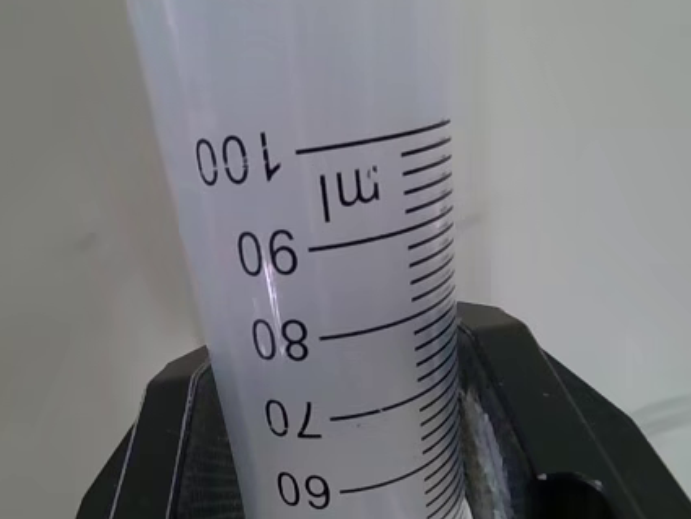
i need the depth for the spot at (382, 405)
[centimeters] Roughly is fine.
7 centimeters.

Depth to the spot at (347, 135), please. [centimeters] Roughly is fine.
7 centimeters.

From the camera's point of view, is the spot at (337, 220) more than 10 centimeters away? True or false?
False.

